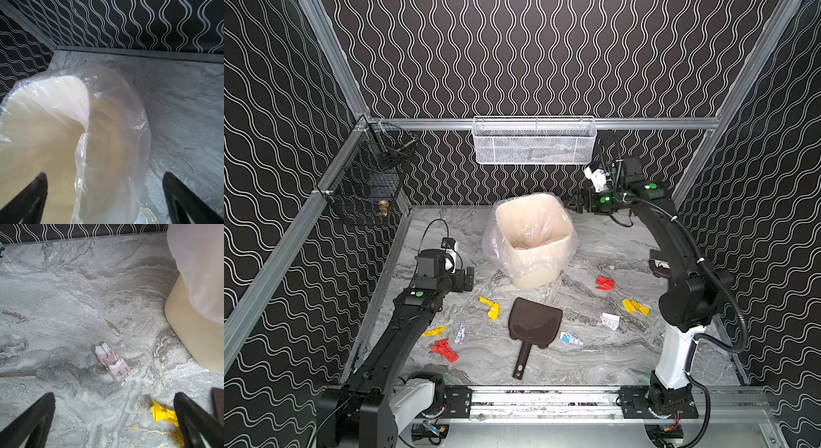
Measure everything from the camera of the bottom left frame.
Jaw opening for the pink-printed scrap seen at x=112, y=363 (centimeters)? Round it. 3 centimeters.
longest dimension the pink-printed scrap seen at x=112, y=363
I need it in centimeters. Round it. 8 centimeters.
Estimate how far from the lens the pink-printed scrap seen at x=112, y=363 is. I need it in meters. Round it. 0.24 meters.
